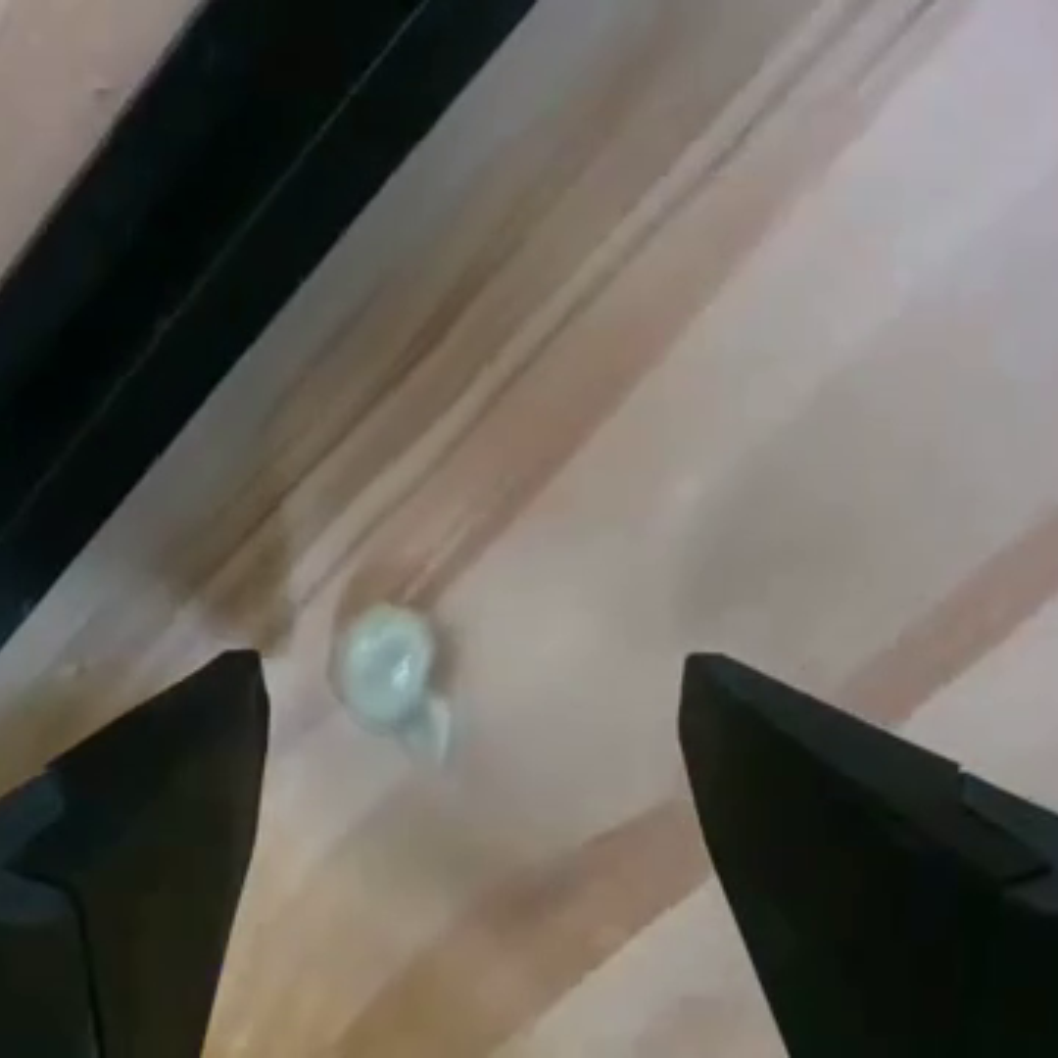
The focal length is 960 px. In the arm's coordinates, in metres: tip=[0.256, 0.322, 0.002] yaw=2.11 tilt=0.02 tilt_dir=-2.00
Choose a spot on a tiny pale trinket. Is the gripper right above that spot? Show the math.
Tiny pale trinket: at (389, 674)
Going straight down, the gripper lands at: (483, 674)
Gap right in the image ≈ -0.012 m
Gap up in the image ≈ 0.000 m
Image right, in the arm's axes = (cos(yaw), sin(yaw)) = (cos(2.11), sin(2.11)) = (-0.513, 0.858)
Image up, in the arm's axes = (-sin(yaw), cos(yaw)) = (-0.858, -0.513)
Move = gap right × image right + gap up × image up = -0.012 × (-0.513, 0.858) + 0.000 × (-0.858, -0.513) = (0.006, -0.010) m
New position = tip + move = (0.256, 0.322) + (0.006, -0.010) = (0.262, 0.312) m
Length of the move = √(0.006² + (-0.010)²) = 0.012 m
Lined up (within 0.02 m)? 0.012 < 0.02, so yes
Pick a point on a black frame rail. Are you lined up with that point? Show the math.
Black frame rail: at (133, 354)
Going straight down, the gripper lands at: (483, 674)
Gap right in the image ≈ -0.036 m
Gap up in the image ≈ 0.040 m
Image right, in the arm's axes = (cos(yaw), sin(yaw)) = (cos(2.11), sin(2.11)) = (-0.513, 0.858)
Image up, in the arm's axes = (-sin(yaw), cos(yaw)) = (-0.858, -0.513)
Move = gap right × image right + gap up × image up = -0.036 × (-0.513, 0.858) + 0.040 × (-0.858, -0.513) = (-0.016, -0.051) m
New position = tip + move = (0.256, 0.322) + (-0.016, -0.051) = (0.240, 0.271) m
Length of the move = √((-0.016)² + (-0.051)²) = 0.053 m
Lined up (within 0.02 m)? 0.053 ≥ 0.02, so no
